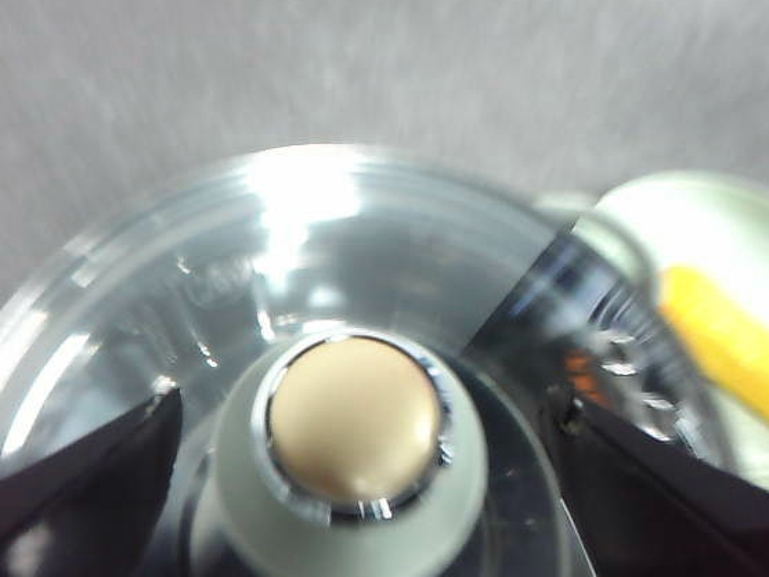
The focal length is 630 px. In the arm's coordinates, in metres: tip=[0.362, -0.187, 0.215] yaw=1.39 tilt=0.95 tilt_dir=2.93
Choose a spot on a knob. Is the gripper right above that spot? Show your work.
Knob: pixel (354, 424)
Going straight down, the gripper lands at: (362, 423)
Error right in the picture ≈ -0.002 m
Error up in the picture ≈ 0.000 m
Picture right, in the arm's axes = (cos(yaw), sin(yaw)) = (cos(1.39), sin(1.39)) = (0.180, 0.984)
Picture up, in the arm's axes = (-sin(yaw), cos(yaw)) = (-0.984, 0.180)
Move = error right * picture right + error up * picture up = -0.002 * (0.180, 0.984) + 0.000 * (-0.984, 0.180) = (0.000, -0.002) m
New position = tip + move = (0.362, -0.187) + (0.000, -0.002) = (0.362, -0.189) m
Length of the move = sqrt(0.000^2 + (-0.002)^2) = 0.002 m
Lined up (within 0.02 m)? 0.002 < 0.02, so yes
